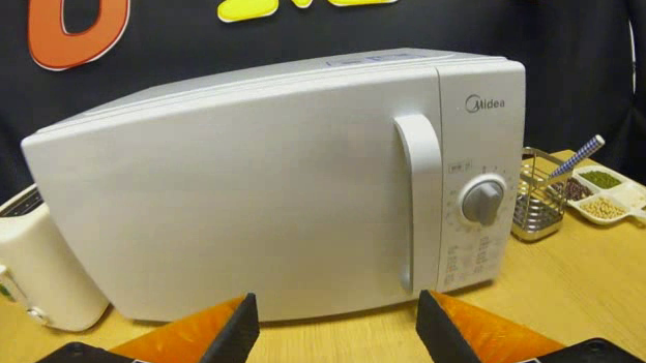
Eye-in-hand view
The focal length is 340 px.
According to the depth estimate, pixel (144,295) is 267 millimeters from the camera.
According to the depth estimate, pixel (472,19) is 530 millimeters from the camera.
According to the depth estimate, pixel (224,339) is 104 millimeters from the camera.
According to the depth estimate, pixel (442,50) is 558 millimeters from the camera.
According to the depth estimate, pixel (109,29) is 466 millimeters from the camera.
